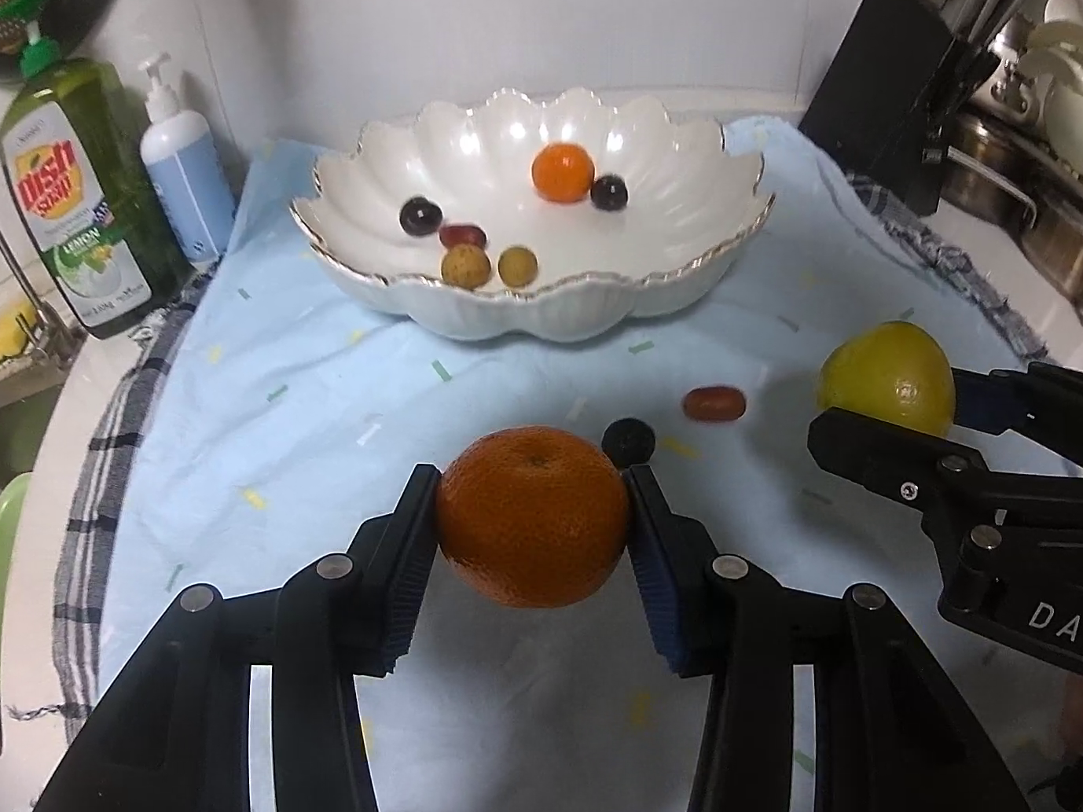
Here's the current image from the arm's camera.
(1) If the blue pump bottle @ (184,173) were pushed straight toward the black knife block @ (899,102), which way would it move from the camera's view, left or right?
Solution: Right
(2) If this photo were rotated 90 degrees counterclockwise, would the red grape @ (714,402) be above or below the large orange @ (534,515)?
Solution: Above
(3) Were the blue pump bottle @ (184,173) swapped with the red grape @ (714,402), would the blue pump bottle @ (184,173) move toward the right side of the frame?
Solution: Yes
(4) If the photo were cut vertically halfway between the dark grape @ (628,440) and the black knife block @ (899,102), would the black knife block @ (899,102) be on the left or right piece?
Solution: Right
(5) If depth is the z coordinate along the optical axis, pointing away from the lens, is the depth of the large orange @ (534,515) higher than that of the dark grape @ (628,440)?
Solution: No
